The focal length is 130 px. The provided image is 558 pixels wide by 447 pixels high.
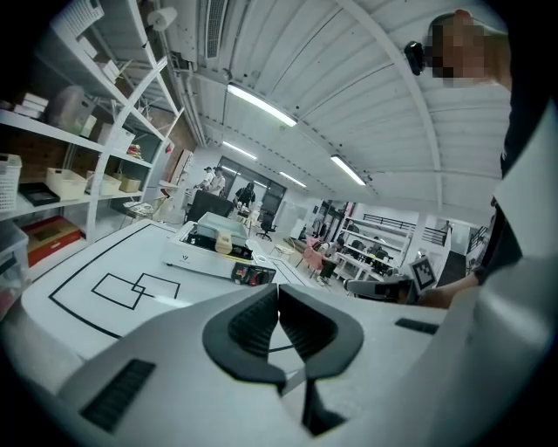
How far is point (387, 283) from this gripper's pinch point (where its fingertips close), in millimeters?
220

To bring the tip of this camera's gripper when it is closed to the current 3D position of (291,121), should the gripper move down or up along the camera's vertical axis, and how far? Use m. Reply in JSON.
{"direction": "up", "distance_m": 1.655}

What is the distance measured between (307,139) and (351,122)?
3.753 feet

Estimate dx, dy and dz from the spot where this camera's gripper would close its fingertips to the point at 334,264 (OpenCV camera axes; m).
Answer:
(1.214, 0.825, 2.527)

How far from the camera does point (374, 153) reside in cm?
206.4

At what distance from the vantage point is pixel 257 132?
10.028ft

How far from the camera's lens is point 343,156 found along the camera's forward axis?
269.6 cm

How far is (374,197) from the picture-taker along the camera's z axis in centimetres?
345.5

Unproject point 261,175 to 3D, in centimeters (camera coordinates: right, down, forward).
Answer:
(-55.4, -172.8, 453.1)

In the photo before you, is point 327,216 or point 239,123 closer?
point 239,123

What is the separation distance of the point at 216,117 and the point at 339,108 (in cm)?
309.0

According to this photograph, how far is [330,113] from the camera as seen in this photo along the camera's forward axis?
1.672 meters

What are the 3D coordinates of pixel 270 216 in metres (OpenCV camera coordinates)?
(-0.232, -0.217, 4.463)

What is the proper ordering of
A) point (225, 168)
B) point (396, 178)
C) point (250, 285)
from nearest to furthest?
point (250, 285)
point (396, 178)
point (225, 168)

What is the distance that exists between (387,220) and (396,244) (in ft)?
2.750

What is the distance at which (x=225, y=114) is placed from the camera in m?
2.604

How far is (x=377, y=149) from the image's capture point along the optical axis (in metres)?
1.923

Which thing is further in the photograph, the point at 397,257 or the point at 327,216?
the point at 327,216

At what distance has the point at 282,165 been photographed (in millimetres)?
4426

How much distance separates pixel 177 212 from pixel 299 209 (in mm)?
3908

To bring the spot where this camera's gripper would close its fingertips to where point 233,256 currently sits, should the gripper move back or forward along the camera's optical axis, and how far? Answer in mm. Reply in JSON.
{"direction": "forward", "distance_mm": 265}

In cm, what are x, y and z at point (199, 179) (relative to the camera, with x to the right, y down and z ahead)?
(-270.8, -152.2, 405.0)

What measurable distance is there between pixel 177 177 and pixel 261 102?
3.298m

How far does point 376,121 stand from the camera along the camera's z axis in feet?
4.596

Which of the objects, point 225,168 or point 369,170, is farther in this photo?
point 225,168

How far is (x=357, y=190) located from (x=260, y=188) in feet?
10.900

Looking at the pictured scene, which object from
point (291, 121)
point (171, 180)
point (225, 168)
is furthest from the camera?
point (225, 168)
